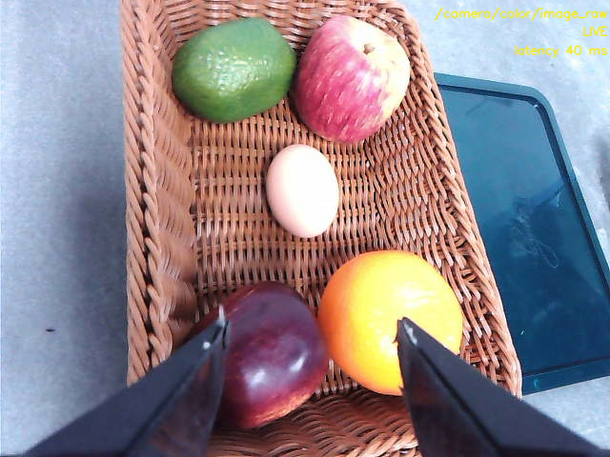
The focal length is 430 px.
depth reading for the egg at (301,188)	10.0 inches.
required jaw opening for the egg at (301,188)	1.7 inches.
